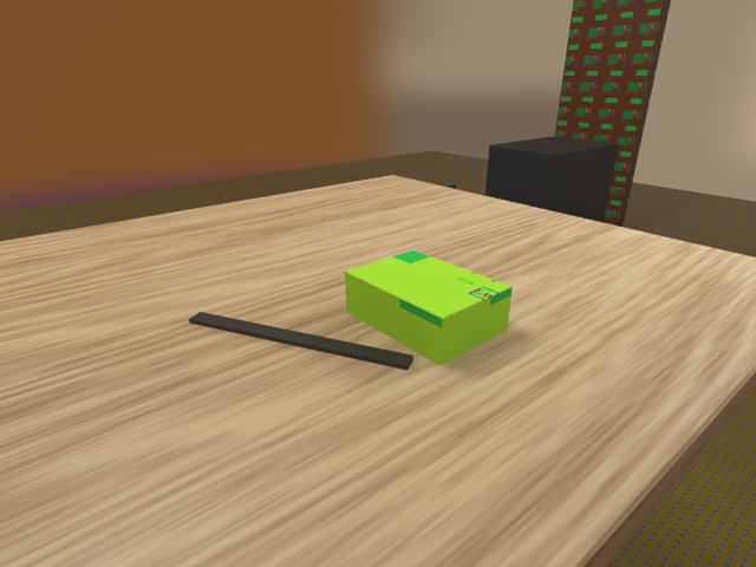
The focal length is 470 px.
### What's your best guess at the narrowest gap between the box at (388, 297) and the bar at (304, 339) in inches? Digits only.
0.3

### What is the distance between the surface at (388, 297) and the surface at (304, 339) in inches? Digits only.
3.0

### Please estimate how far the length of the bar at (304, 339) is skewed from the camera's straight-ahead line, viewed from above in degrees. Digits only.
68

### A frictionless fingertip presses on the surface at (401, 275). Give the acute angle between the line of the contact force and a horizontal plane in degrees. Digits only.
90

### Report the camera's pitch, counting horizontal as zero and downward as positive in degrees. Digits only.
24

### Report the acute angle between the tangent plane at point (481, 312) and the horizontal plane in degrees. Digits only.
90

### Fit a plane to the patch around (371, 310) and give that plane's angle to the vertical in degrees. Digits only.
0

